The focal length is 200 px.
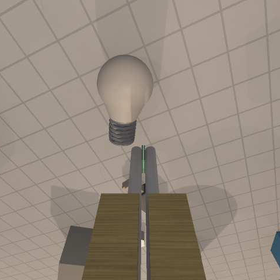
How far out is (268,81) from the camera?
0.12 metres

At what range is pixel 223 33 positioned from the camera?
108 millimetres

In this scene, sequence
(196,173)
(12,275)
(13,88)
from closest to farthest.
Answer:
(13,88) → (196,173) → (12,275)

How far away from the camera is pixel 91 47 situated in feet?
0.37

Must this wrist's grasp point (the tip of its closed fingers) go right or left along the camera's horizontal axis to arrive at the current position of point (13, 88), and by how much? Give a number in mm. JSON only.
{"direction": "left", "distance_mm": 81}

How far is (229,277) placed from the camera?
281mm

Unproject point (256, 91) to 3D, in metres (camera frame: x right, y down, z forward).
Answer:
(0.075, -0.031, 0.126)

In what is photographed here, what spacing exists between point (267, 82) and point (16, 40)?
0.490 feet

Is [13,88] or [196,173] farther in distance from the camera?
[196,173]

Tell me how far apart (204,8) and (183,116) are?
2.44 inches

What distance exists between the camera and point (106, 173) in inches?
6.51

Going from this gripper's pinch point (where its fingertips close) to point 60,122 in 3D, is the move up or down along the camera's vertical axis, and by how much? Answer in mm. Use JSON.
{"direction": "up", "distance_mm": 20}

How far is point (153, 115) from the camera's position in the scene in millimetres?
135

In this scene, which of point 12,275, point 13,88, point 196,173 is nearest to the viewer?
point 13,88

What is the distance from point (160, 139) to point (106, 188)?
69 mm

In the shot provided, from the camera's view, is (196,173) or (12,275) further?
(12,275)

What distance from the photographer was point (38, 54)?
113mm

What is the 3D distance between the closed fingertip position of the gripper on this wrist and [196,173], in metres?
0.06

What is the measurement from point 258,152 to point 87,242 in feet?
0.58

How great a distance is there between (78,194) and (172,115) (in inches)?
4.39

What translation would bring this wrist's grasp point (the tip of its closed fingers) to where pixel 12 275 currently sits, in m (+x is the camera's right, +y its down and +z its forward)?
(-0.175, 0.178, 0.143)

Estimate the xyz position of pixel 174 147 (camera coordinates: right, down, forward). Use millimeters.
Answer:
(27, 6, 151)

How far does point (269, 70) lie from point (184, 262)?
11.8cm

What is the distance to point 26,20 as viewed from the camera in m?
0.10

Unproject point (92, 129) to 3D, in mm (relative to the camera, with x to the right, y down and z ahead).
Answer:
(-34, -7, 142)

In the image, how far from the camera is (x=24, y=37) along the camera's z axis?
0.11 metres
